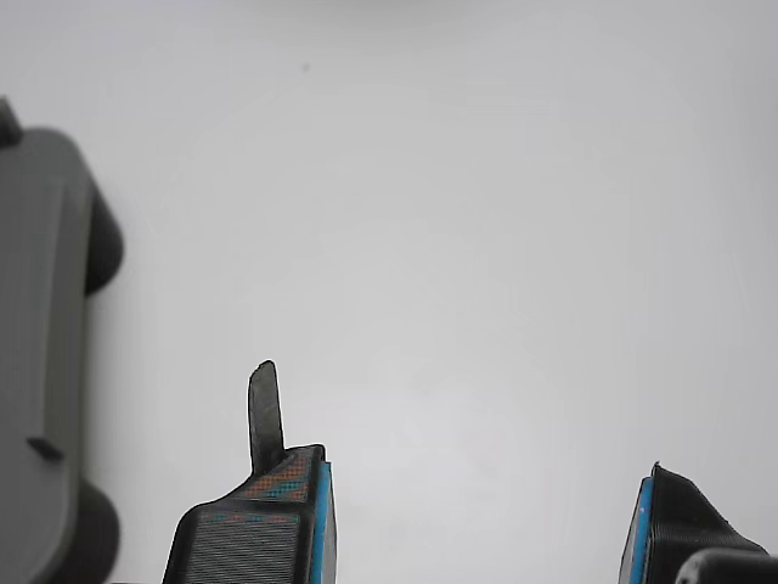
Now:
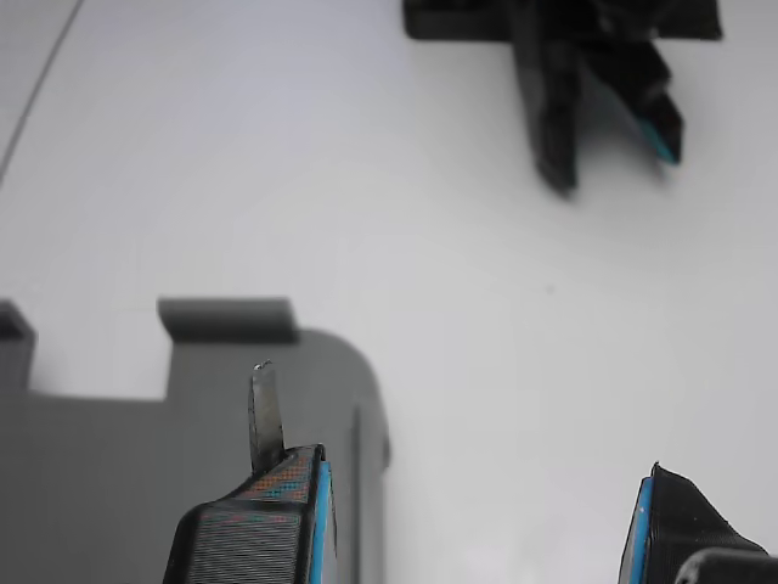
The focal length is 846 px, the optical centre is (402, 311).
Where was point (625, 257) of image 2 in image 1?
[391, 29]
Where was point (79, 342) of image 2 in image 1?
out of view
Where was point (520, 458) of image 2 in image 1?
[268, 237]
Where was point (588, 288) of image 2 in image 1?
[348, 62]
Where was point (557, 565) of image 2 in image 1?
[312, 350]
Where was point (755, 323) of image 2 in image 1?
[546, 82]
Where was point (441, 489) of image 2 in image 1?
[185, 278]
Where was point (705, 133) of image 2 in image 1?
out of view
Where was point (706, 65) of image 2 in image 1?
out of view
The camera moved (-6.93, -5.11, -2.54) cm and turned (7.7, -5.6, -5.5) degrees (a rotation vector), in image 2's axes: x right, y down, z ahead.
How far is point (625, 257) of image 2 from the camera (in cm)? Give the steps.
Match in image 1: (391, 29)
Lens distortion: too large to triangulate
Depth by eye ≈ 40.7 cm
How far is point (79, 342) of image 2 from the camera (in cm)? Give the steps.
Match in image 1: out of view, so can't triangulate
Depth by eye ≈ 39.5 cm
